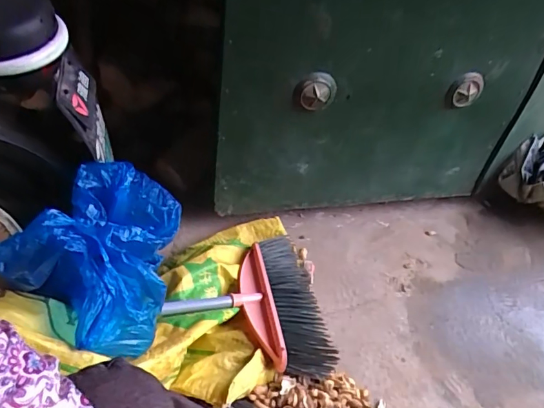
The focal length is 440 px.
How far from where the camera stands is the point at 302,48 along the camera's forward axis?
3.122 ft

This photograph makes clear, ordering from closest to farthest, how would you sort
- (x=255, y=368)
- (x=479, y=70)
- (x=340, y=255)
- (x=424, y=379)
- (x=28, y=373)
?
(x=28, y=373), (x=255, y=368), (x=424, y=379), (x=479, y=70), (x=340, y=255)

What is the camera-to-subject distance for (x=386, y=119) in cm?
103.2

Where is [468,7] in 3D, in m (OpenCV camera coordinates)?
(0.352, -0.352, 0.794)

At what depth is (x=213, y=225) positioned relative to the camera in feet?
3.73

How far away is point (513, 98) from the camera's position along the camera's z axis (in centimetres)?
97.0

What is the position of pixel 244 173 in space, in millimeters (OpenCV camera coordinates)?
(-65, -72, 1027)

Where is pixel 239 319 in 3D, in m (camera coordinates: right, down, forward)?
(-0.062, 0.217, 0.829)

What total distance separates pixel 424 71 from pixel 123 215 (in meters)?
0.68

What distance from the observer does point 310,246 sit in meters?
1.09

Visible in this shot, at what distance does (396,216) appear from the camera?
1.22m

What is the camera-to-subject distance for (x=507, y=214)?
1.23 m

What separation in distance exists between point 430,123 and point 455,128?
2.55 inches

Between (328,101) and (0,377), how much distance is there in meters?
0.81

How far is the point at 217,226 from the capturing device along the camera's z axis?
1129 millimetres

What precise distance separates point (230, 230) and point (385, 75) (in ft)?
1.63

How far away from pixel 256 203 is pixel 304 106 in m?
0.28

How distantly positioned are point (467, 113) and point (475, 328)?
18.70 inches

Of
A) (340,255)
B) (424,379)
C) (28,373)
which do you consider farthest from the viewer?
(340,255)

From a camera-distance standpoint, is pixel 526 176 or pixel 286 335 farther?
pixel 526 176

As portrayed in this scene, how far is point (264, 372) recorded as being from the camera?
741 mm

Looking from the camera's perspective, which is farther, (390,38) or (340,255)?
(340,255)
